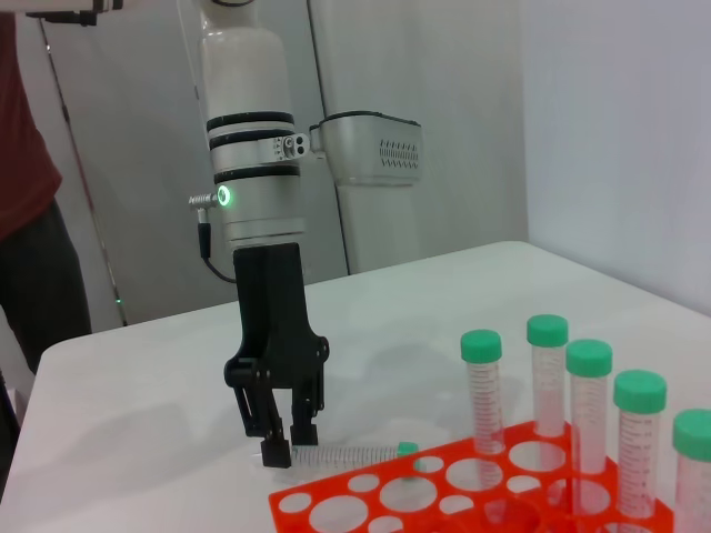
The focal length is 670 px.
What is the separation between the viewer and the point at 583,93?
75.5cm

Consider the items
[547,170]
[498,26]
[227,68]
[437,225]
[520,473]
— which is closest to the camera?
[520,473]

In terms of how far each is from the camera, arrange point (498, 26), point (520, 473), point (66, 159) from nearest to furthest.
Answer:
point (520, 473), point (498, 26), point (66, 159)

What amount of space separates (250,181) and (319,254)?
6.877 feet

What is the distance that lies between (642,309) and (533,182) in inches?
10.72

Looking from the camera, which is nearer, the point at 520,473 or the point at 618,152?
the point at 520,473

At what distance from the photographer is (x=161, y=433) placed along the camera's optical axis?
21.22 inches

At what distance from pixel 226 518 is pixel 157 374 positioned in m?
0.25

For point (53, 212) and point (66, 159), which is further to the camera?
point (66, 159)

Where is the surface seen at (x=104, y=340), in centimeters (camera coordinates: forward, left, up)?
(74.6, 28.4, -7.9)

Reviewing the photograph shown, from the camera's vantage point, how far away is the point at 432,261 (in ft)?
2.91

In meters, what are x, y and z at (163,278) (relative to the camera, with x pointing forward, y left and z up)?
(2.423, 0.715, -0.033)

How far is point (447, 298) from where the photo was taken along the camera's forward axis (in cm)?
75.9

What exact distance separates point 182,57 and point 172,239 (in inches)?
24.31

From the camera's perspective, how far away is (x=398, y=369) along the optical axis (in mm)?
602

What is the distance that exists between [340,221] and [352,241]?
11.8 cm

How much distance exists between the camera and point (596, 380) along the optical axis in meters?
0.30

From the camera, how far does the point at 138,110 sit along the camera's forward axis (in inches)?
87.44

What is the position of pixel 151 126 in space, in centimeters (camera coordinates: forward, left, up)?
(224.5, 70.1, 47.5)

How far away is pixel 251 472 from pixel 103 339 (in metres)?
0.35

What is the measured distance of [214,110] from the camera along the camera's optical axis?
419mm

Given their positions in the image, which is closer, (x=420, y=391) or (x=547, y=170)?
(x=420, y=391)

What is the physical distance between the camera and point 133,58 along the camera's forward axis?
2.17 metres
